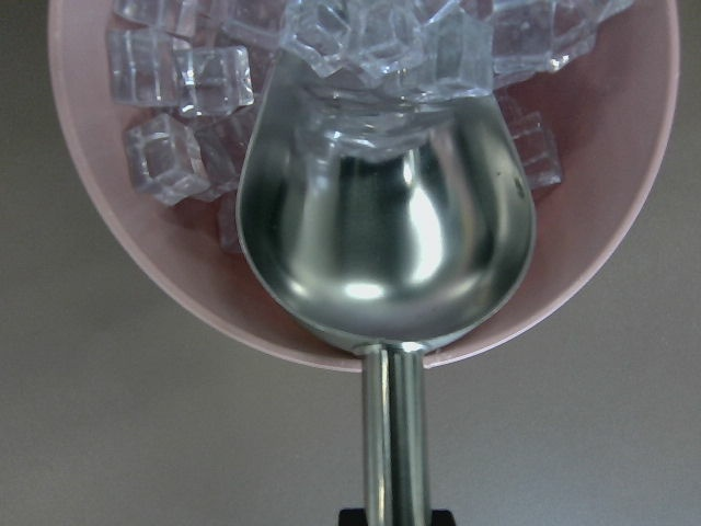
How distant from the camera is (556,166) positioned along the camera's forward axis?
0.211m

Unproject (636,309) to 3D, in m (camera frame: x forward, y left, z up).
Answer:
(0.284, -0.160, -0.027)

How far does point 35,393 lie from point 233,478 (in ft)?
0.352

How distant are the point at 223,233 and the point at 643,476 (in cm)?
27.5

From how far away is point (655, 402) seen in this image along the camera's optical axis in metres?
0.290

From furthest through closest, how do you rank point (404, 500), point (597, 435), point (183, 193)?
point (597, 435) → point (183, 193) → point (404, 500)

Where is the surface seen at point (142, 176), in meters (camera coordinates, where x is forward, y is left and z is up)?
(0.184, 0.076, 0.031)

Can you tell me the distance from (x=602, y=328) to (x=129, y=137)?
25.5 cm

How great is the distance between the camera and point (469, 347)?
162 mm

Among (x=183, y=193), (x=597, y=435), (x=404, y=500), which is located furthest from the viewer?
(x=597, y=435)

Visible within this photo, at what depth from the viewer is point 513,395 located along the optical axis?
28.0 centimetres

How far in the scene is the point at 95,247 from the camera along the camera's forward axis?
0.247 meters

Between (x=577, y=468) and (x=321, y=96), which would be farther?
(x=577, y=468)

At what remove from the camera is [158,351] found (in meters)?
0.255

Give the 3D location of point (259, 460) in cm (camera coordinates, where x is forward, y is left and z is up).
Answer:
(26.7, 4.9, -10.5)

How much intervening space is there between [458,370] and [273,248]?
154 millimetres

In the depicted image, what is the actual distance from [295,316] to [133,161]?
88mm

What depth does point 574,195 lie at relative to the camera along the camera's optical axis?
0.203 metres

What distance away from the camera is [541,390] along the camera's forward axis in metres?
0.281

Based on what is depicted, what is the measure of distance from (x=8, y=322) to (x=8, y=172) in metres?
0.072

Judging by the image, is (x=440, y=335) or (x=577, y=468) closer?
(x=440, y=335)

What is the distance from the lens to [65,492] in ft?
0.839

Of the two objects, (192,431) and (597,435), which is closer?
(192,431)
